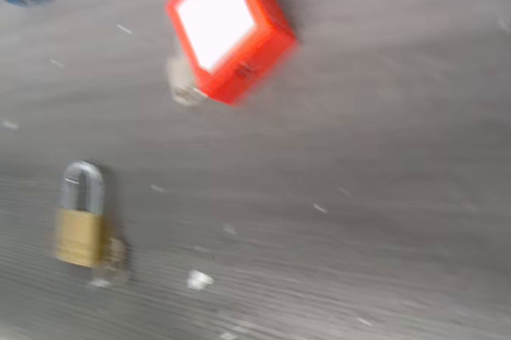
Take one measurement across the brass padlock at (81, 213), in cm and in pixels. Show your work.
Real size ≈ 5.6 cm
Opposite edges: (80, 264), (83, 161)
Size in pixels = sqrt((83 - 80)^2 + (264 - 161)^2) = 103 px
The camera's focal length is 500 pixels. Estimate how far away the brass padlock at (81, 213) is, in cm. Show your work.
Distance from the camera = focal length * real size / size in pixels = 500 * 5.6 / 103 = 27.2 cm
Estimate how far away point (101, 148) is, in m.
0.274
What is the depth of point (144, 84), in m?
0.253
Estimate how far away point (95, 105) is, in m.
0.276
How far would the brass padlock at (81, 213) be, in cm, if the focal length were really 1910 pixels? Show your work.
Distance from the camera = focal length * real size / size in pixels = 1910 * 5.6 / 103 = 103.8 cm
